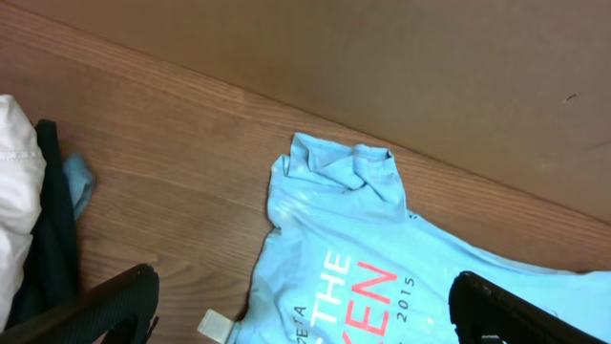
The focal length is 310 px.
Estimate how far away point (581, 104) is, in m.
0.321
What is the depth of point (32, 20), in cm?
42.2
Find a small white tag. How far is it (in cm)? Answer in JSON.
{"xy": [215, 326], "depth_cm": 36.2}
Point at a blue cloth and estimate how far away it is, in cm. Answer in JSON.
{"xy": [79, 176], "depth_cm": 33.3}
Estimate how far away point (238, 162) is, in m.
0.426
